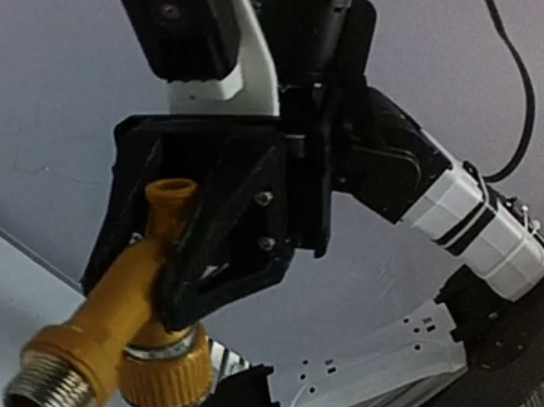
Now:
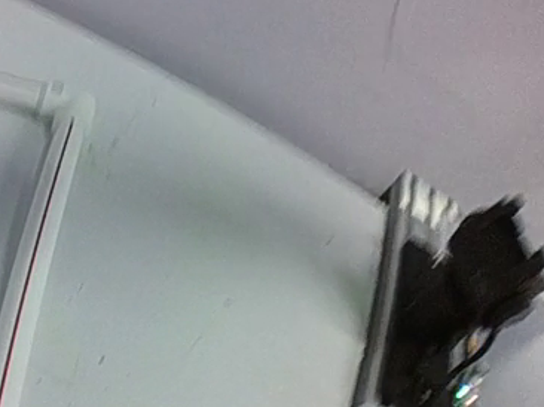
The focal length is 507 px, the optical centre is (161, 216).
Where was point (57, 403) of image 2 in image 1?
out of view
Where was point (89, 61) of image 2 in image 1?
out of view
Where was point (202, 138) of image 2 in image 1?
[29, 301]
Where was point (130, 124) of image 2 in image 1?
out of view
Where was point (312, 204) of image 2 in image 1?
hidden
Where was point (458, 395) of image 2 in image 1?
out of view
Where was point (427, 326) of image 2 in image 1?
out of view
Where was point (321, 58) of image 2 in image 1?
hidden
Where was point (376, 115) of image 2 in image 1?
hidden
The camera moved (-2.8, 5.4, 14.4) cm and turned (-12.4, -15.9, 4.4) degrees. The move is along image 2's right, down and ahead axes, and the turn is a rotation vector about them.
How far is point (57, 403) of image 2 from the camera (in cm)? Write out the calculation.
Match in image 1: out of view, so can't triangulate
Estimated depth ~ 31.1 cm
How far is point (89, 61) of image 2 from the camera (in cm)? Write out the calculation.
Match in image 1: out of view, so can't triangulate
Estimated depth ~ 53.5 cm
